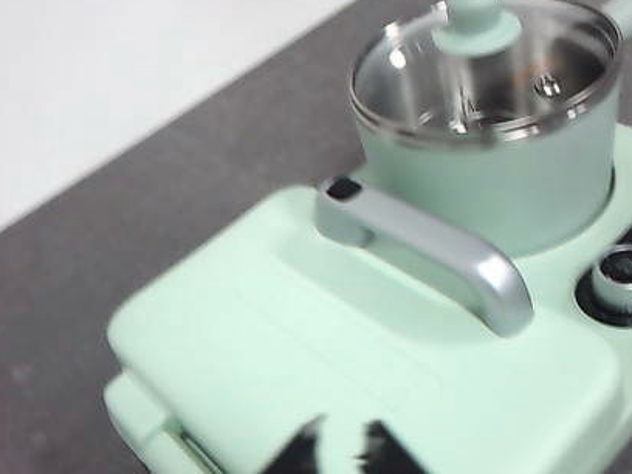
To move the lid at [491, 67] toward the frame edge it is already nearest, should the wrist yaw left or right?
Left
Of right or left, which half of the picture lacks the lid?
Left
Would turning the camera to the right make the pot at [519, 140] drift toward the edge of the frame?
No
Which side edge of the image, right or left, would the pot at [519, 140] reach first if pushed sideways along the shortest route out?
Right
